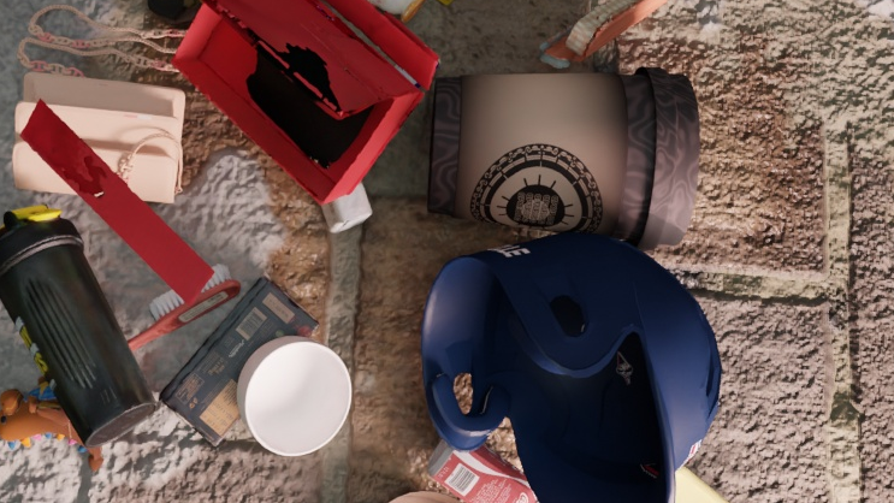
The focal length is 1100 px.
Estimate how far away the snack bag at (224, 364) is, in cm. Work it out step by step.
Opposite edges: (290, 298), (187, 420)
Real size ≈ 15.2 cm
Size in pixels = sqrt((290 - 187)^2 + (420 - 298)^2) = 160 px
Distance from the camera = focal length * real size / size in pixels = 1100 * 15.2 / 160 = 104.5 cm
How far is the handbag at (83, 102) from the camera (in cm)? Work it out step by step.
Opposite edges: (71, 5), (71, 194)
Real size ≈ 18.5 cm
Size in pixels = 194 - 5 = 189 px
Distance from the camera = focal length * real size / size in pixels = 1100 * 18.5 / 189 = 107.7 cm
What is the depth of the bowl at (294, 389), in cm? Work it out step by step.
Opposite edges: (294, 336), (294, 456)
Real size ≈ 11.1 cm
Size in pixels = 456 - 336 = 120 px
Distance from the camera = focal length * real size / size in pixels = 1100 * 11.1 / 120 = 101.8 cm
